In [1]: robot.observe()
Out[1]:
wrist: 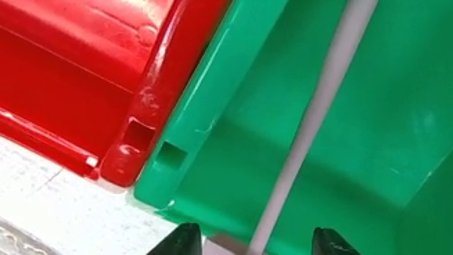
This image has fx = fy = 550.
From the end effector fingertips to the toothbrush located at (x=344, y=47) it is 0.067 m.
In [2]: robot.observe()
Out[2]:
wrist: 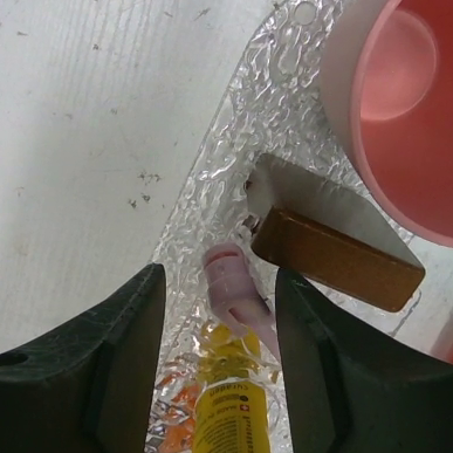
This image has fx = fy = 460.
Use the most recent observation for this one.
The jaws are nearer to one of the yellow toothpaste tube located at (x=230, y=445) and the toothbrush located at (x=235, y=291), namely the toothbrush.
